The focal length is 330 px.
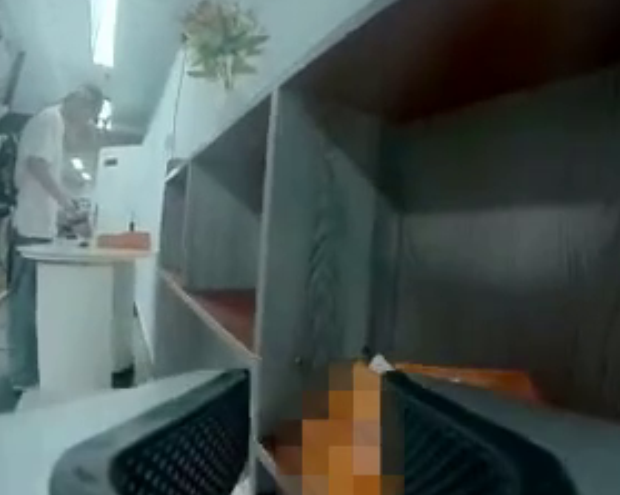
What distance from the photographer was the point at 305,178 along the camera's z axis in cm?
25.5

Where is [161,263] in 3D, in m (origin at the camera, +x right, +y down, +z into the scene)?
(-0.364, 0.043, 0.789)

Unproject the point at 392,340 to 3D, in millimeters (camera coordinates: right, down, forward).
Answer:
(75, 87, 302)

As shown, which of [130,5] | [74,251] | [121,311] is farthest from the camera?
[130,5]

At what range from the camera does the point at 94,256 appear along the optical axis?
1190 millimetres

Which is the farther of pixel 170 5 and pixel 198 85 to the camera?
pixel 170 5

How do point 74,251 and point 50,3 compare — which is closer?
point 74,251

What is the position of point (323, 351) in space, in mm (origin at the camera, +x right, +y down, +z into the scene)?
(11, 86, 273)

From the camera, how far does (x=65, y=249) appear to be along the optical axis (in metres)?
1.231

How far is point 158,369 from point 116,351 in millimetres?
1268

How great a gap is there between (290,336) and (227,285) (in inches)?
12.55

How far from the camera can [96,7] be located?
1.740 meters

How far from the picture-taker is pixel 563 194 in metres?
0.178

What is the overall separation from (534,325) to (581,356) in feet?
0.117

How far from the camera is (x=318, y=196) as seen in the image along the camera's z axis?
0.859ft

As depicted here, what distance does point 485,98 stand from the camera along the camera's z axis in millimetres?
218

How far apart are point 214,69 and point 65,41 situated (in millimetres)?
3402

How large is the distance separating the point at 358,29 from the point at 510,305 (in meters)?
0.201

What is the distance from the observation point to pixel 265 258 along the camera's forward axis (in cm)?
24.5

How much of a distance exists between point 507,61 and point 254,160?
36.4 centimetres

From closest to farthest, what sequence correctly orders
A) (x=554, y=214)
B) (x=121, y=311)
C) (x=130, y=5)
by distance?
1. (x=554, y=214)
2. (x=121, y=311)
3. (x=130, y=5)

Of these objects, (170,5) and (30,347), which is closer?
(30,347)

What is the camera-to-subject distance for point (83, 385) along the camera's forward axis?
1.201 meters
